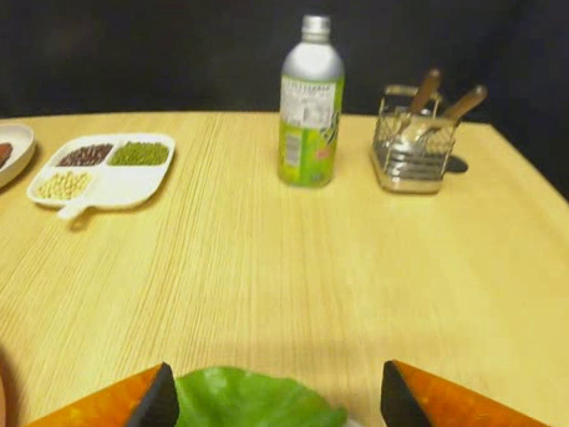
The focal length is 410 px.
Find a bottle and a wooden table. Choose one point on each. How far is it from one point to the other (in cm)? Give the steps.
Bottle: pixel (310, 103), depth ≈ 37.4 cm
Wooden table: pixel (245, 263), depth ≈ 33.6 cm
Gap across the image ≈ 17.5 cm
Depth gap = 37.4 - 33.6 = 3.8 cm
Total distance = √(gap across the image² + depth gap²) = √(17.5² + 3.8²) = 17.9 cm
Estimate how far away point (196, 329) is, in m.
0.274
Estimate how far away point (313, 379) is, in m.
0.241
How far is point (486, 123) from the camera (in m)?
0.690
